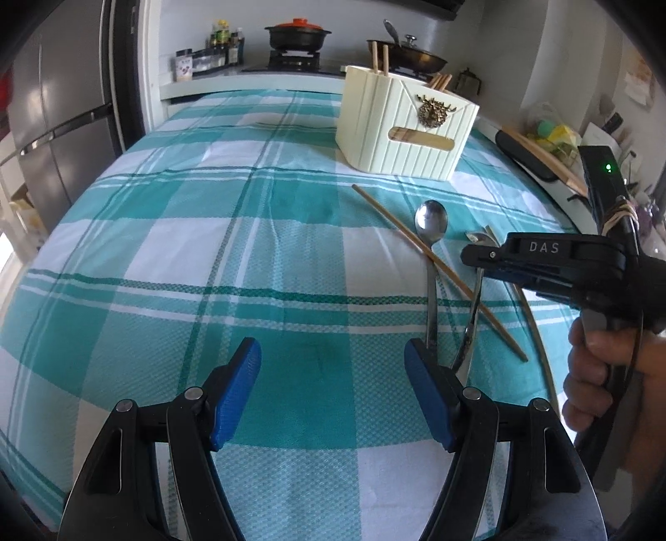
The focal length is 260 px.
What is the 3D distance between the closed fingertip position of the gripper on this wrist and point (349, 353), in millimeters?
23

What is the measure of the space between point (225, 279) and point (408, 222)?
0.17 metres

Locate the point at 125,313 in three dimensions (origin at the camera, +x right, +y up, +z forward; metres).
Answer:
(-0.142, -0.026, 0.136)

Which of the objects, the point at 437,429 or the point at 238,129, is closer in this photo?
the point at 437,429

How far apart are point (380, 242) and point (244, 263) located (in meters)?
0.11

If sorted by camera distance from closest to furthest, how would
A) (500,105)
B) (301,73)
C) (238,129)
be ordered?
(238,129), (301,73), (500,105)

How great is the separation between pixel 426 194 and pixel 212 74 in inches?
31.51

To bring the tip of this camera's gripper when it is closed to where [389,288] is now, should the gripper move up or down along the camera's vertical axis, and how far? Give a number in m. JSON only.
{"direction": "up", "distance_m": 0.026}

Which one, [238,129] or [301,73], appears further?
[301,73]

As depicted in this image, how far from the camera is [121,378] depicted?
107 millimetres

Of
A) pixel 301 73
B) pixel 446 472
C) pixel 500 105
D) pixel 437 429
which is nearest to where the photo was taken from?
pixel 437 429

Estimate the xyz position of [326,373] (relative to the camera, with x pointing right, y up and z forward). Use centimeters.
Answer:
(-0.2, -5.5, 13.6)

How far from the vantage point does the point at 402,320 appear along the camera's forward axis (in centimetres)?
16.6

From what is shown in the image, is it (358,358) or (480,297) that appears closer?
(358,358)

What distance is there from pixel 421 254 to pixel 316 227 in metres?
0.09

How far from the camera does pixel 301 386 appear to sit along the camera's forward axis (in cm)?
12.9

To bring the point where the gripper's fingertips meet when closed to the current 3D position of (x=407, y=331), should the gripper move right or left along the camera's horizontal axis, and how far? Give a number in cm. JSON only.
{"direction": "right", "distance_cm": 5.1}

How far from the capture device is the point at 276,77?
543mm

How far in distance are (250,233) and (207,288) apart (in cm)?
6.0

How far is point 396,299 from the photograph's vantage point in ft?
0.58

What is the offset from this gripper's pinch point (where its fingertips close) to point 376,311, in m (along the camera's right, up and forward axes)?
(0.030, 0.011, 0.038)

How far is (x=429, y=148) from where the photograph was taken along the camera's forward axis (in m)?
0.28

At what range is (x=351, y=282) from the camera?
18.2 cm

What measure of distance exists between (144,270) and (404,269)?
0.20m

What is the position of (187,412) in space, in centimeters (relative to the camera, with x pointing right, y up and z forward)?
(-4.4, -4.2, 6.2)

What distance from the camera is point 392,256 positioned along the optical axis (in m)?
0.20

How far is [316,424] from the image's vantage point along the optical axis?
0.12m
